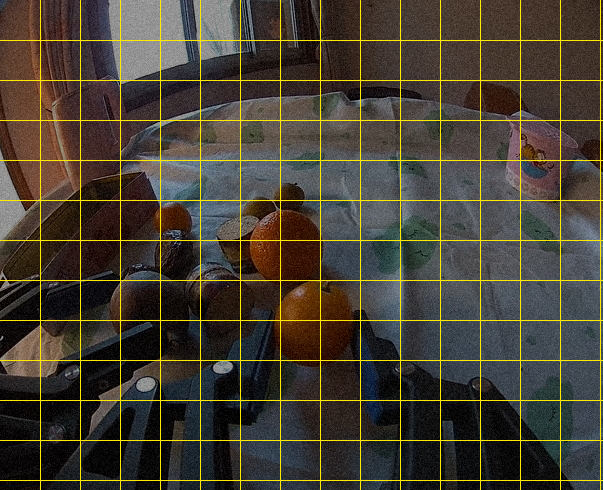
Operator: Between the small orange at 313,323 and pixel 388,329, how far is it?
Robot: 0.055 m
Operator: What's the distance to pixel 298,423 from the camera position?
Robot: 0.099 m
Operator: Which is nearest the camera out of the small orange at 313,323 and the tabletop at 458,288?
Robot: the small orange
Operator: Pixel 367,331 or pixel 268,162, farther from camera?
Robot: pixel 268,162
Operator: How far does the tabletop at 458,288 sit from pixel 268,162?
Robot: 0.267 m
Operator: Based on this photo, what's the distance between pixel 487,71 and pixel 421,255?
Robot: 2.372 m
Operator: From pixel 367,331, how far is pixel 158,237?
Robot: 0.213 m
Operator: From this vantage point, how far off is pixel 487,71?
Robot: 1.388 m
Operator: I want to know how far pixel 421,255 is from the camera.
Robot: 0.170 m
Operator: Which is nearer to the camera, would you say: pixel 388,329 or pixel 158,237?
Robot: pixel 388,329
